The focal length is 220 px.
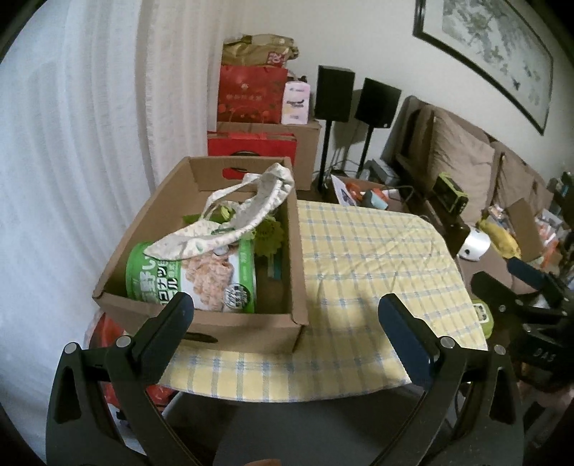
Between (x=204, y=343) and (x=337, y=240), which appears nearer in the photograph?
(x=204, y=343)

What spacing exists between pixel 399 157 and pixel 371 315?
1.010m

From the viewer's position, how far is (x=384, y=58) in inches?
30.79

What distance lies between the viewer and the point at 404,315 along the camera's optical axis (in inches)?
3.14

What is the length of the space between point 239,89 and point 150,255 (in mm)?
640

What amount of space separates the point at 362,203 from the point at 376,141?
0.543 metres

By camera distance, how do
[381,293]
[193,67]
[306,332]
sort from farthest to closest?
[193,67] → [381,293] → [306,332]

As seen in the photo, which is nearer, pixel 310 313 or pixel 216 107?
pixel 310 313

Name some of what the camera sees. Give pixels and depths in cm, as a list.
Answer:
- box [201, 258]: 21.3 cm
- can [194, 283]: 20.1 cm

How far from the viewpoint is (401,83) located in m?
0.865

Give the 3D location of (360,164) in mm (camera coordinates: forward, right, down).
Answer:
(1087, 395, -351)

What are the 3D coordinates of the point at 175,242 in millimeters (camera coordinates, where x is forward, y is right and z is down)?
(218, -118, 12)

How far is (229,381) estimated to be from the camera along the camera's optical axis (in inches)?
8.07

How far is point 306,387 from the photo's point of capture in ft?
0.679

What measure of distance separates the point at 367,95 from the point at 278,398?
3.572 ft

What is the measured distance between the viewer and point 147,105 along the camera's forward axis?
0.907ft

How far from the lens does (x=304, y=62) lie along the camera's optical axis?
83.1cm

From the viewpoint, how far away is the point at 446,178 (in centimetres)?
61.9
